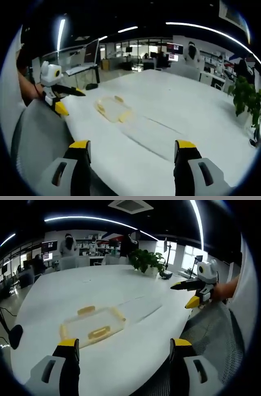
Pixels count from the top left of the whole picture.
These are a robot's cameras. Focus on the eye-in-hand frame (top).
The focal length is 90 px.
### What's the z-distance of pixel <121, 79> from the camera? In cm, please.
75.8

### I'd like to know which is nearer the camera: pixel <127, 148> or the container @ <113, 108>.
pixel <127, 148>

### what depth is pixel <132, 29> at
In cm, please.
407.4

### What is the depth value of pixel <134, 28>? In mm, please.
3964

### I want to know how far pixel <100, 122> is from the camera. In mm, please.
294

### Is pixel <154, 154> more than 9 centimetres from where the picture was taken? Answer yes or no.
yes

